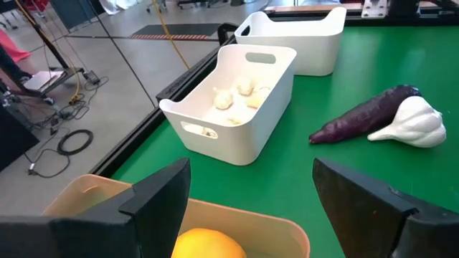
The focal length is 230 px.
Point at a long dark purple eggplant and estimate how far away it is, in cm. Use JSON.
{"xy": [371, 115], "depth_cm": 30.5}
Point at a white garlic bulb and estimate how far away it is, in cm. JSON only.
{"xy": [417, 129], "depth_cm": 26.5}
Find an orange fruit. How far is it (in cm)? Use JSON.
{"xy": [203, 243], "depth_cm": 20.1}
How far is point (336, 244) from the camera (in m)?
0.231
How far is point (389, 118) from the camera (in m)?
0.304
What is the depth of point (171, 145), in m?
0.374
